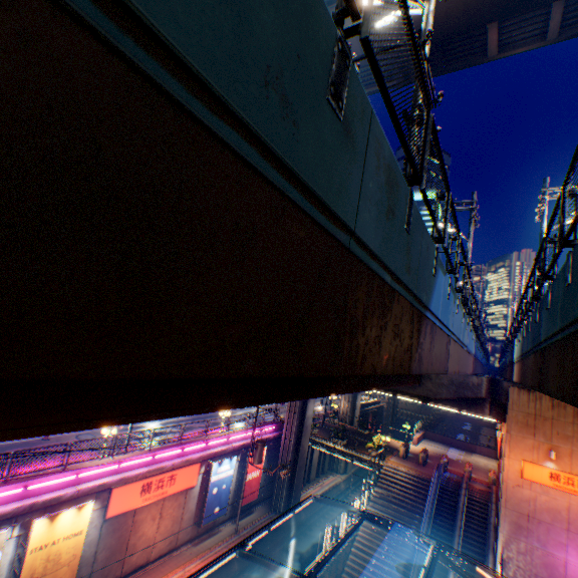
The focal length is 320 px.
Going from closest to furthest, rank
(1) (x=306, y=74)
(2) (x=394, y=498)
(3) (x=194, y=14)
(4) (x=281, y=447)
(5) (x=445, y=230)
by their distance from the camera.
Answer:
(3) (x=194, y=14)
(1) (x=306, y=74)
(5) (x=445, y=230)
(2) (x=394, y=498)
(4) (x=281, y=447)

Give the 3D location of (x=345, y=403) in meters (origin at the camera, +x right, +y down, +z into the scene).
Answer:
(7.37, 15.02, 42.33)

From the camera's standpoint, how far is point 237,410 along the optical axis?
127 feet

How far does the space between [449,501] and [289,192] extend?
31.5 m

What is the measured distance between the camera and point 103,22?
3.43 feet

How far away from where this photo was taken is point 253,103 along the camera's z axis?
1657 millimetres

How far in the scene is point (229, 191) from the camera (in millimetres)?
1601

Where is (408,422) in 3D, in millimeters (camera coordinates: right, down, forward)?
(29729, 33265, 80881)

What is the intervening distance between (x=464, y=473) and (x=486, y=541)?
5.09 m

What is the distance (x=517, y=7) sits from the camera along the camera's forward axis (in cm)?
1228

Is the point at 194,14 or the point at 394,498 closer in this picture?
the point at 194,14

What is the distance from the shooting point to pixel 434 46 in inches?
617

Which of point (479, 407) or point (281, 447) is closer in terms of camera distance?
point (479, 407)

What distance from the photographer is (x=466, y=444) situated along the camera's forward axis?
38.8m

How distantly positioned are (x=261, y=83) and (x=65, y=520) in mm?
21027

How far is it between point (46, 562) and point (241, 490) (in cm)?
1453

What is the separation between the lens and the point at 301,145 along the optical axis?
207 centimetres

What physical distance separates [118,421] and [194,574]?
11001 mm

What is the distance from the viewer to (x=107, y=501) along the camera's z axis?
17.5m

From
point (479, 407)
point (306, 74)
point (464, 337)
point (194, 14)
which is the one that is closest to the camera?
point (194, 14)

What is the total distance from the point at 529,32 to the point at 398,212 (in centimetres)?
1786

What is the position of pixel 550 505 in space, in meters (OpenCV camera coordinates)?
(15.61, 12.92, 19.71)

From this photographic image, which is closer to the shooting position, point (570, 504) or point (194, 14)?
point (194, 14)
